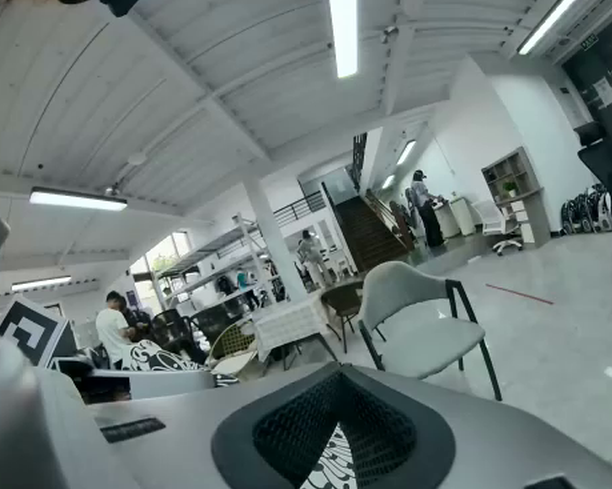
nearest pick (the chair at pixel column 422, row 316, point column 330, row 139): the chair at pixel column 422, row 316
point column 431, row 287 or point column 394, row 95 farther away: point column 394, row 95
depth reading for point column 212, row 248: 320cm
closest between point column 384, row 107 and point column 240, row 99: point column 240, row 99
